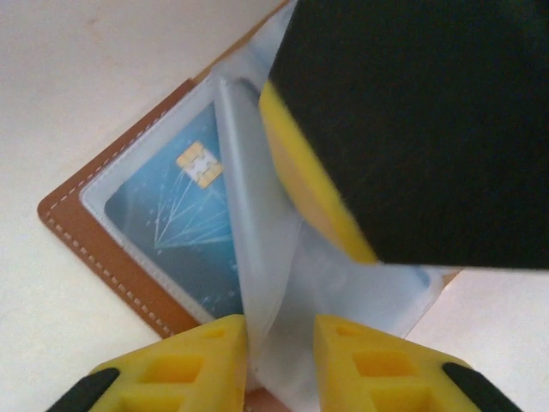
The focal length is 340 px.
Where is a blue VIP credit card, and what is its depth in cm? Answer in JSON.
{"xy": [170, 209], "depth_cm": 9.4}
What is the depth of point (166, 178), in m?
0.093
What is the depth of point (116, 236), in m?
0.095
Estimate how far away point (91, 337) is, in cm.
10.2
